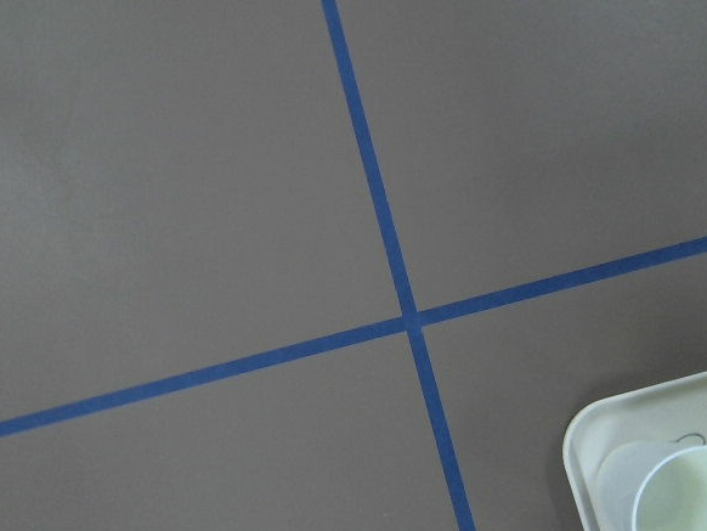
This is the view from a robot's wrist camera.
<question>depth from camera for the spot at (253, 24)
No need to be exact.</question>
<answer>That's 41 cm.</answer>
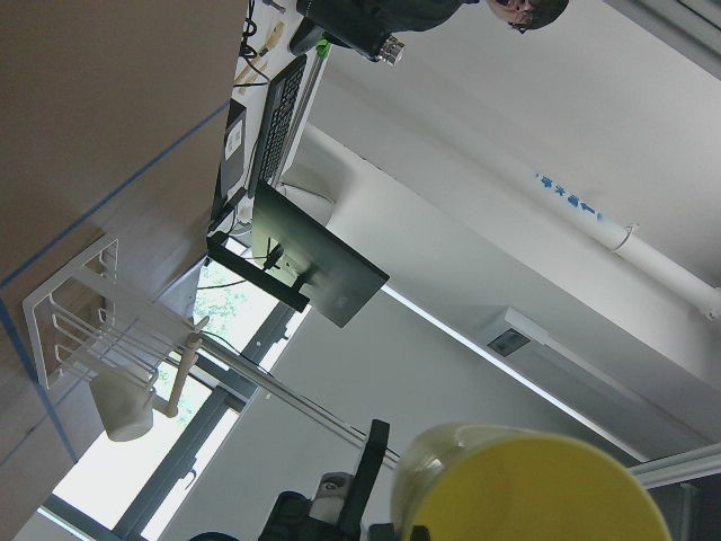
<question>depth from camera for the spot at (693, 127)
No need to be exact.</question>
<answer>That's 232 cm.</answer>
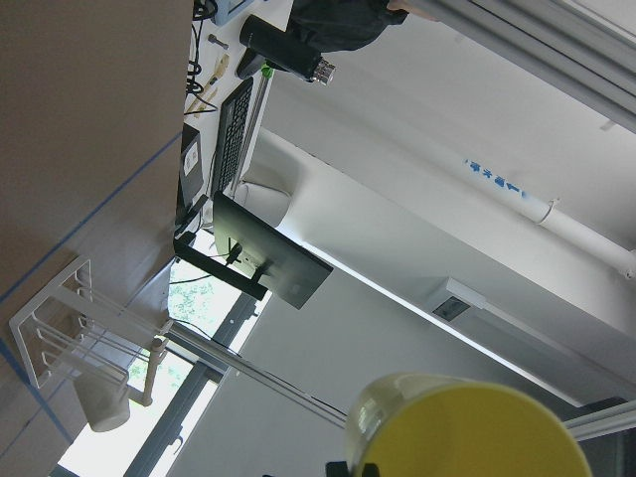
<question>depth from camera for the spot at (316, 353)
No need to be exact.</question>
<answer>That's 271 cm.</answer>
